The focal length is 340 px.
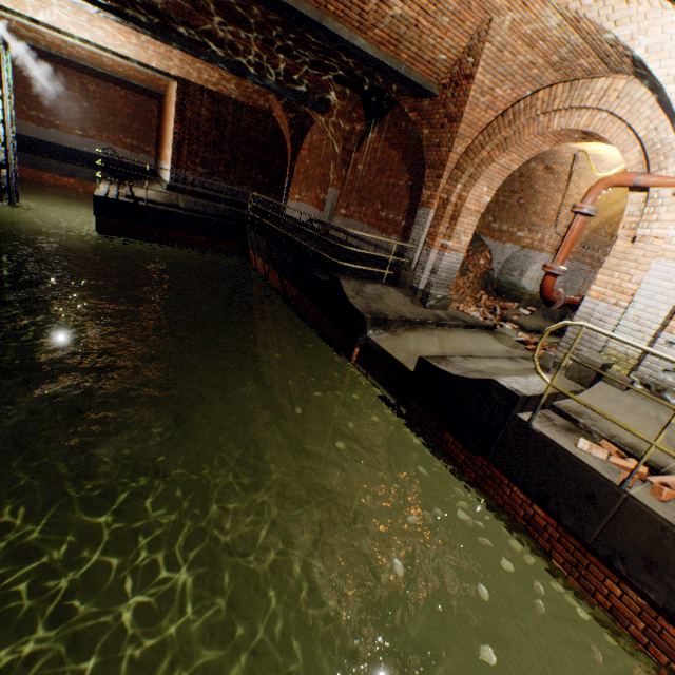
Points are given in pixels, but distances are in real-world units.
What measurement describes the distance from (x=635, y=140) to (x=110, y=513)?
1156 cm

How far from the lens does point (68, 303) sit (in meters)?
13.9

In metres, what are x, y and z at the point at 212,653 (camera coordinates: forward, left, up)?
(5.39, 2.00, -5.05)

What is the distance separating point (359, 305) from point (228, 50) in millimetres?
7443

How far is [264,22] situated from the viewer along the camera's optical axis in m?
7.04

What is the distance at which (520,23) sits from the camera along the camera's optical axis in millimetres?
4824

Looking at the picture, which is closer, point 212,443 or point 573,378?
point 573,378

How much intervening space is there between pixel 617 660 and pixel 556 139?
25.4ft

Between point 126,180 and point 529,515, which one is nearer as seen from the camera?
point 529,515

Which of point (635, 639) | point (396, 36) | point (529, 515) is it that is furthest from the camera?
point (396, 36)

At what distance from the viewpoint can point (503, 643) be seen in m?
4.23

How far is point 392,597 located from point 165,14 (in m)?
12.9

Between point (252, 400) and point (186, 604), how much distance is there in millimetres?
5626

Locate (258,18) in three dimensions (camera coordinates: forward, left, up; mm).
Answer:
(6910, 1609, 6532)

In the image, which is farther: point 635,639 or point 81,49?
point 81,49

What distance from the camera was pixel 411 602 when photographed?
5547mm

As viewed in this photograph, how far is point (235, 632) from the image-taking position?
567cm

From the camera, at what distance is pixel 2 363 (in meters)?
10.0

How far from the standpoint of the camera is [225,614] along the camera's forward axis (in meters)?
5.91

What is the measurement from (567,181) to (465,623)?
11.1 metres

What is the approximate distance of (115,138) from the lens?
19797mm

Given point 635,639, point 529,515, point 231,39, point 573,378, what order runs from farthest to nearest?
point 231,39
point 573,378
point 529,515
point 635,639

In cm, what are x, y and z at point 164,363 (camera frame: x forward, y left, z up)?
(1228, 631, -94)
